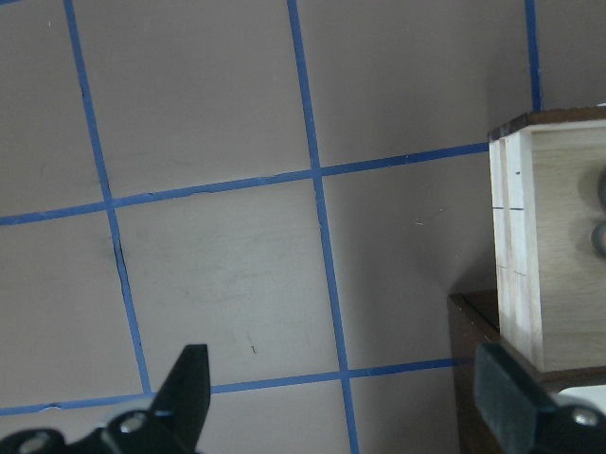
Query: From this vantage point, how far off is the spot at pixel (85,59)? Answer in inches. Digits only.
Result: 19.4
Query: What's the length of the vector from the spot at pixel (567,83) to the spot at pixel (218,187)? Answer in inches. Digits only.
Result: 15.4
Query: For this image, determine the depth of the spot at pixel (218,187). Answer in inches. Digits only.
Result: 19.5
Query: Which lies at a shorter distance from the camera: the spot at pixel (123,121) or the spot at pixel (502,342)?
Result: spot at pixel (502,342)
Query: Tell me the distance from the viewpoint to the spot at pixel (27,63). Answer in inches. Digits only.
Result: 19.6
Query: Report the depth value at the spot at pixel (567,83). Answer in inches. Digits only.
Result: 18.2
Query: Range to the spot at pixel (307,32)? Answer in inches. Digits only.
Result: 18.7
